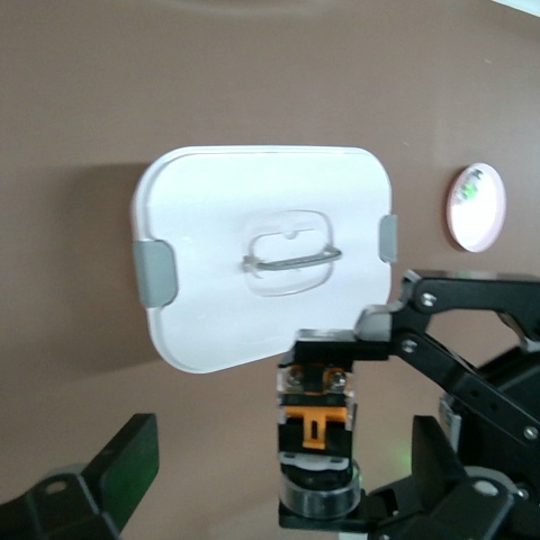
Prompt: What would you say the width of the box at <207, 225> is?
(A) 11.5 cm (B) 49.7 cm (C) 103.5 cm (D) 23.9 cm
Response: D

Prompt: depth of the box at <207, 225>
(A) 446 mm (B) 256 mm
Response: A

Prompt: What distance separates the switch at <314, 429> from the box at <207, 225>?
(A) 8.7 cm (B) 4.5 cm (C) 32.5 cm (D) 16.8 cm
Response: C

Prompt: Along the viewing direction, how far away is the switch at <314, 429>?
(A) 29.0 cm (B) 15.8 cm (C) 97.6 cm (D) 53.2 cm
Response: B

